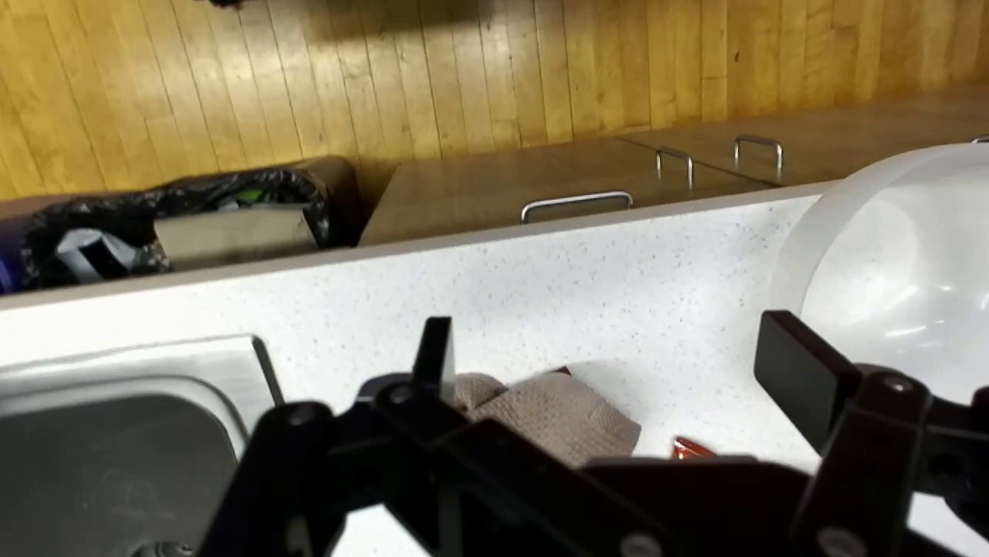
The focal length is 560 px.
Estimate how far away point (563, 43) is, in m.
1.193
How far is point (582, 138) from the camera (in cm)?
126.4
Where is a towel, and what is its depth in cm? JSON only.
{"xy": [547, 407], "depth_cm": 39.5}
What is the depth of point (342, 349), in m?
0.415
